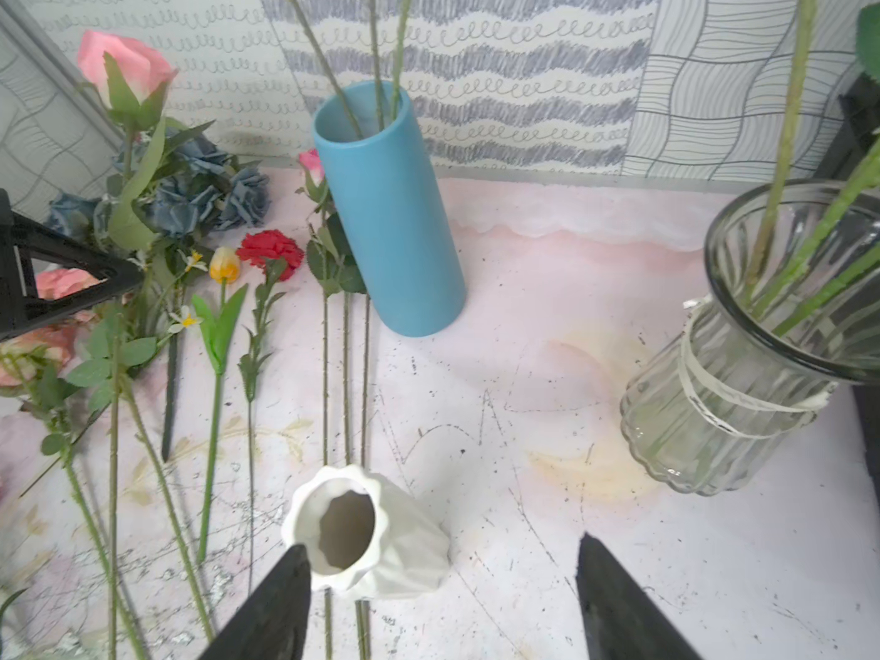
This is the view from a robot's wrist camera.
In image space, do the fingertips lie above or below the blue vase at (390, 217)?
In the shot, the fingertips are below the blue vase at (390, 217).

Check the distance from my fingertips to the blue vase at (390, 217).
Distance is 253 millimetres.

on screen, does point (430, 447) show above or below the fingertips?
Point (430, 447) appears above the fingertips in the image.

